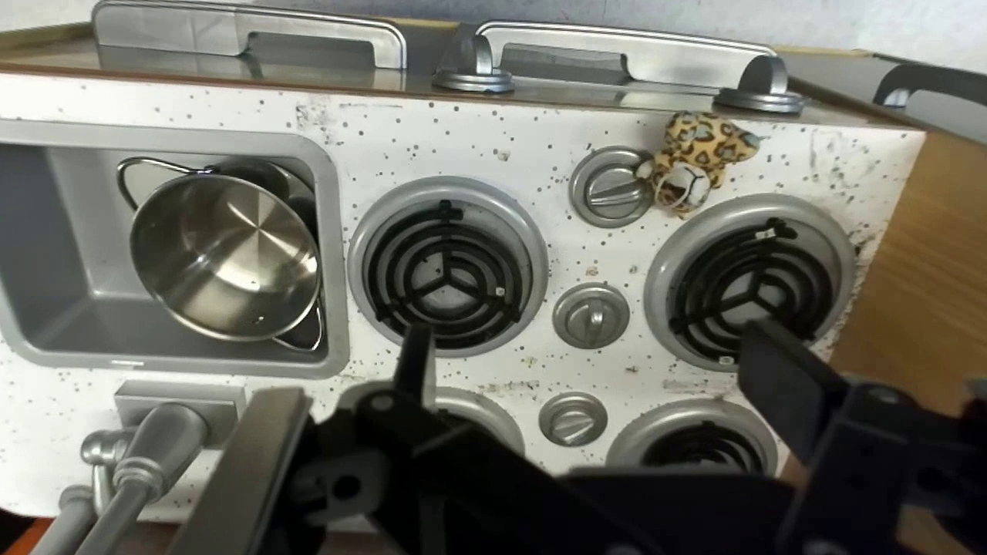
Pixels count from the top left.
Question: Looking at the steel pot located at column 224, row 247, how wide is it? Reply in plain English.
Answer: I'd say 0.127 meters.

Question: Looking at the stove knob located at column 591, row 317, how wide is it? Reply in plain English.
Answer: I'd say 0.053 meters.

Question: What's the depth of the toy kitchen located at column 303, row 179 in this frame? Reply in plain English.
Answer: 0.364 meters, roughly.

Question: Camera distance of the steel pot located at column 224, row 247? Reply in plain English.
Answer: 0.404 meters, roughly.

